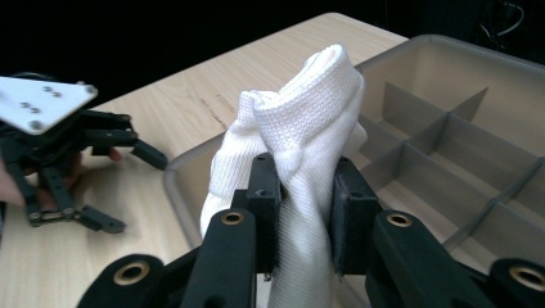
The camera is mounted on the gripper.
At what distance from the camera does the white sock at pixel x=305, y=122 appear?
around 86 millimetres

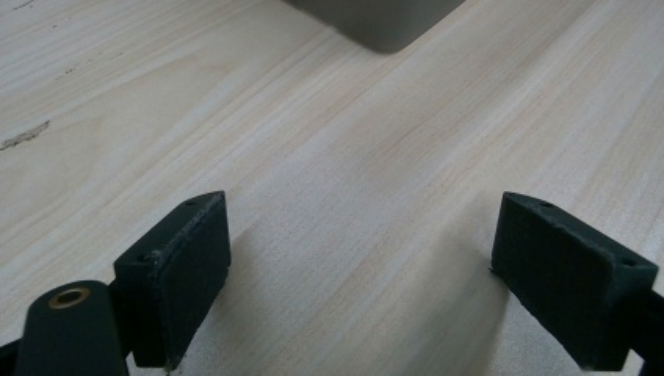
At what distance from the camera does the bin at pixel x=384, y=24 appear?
around 132 millimetres

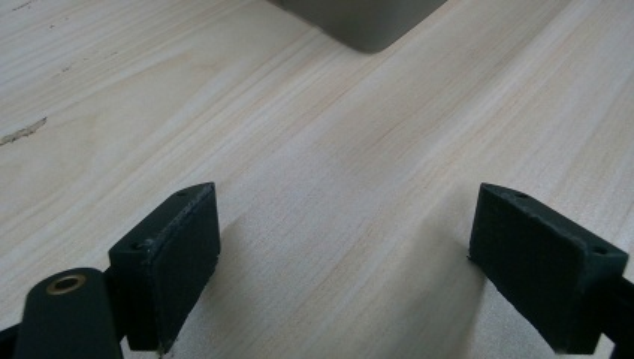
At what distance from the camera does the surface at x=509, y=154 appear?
around 119 millimetres

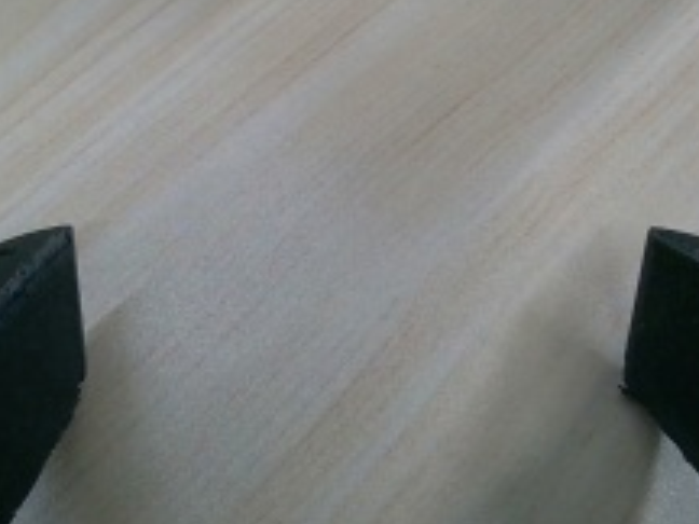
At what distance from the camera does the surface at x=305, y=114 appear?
around 123 millimetres

